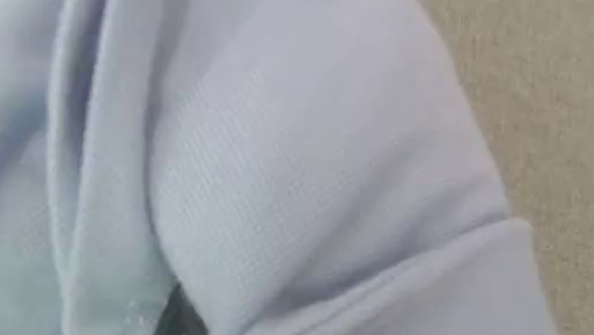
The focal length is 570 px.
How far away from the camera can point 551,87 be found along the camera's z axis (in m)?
0.224

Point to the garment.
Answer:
(250, 161)

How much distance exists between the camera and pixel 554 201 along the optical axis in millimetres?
203

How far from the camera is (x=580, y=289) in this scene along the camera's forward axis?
0.192 m

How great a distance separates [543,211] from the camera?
200 mm

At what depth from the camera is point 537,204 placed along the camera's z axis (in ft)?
0.658
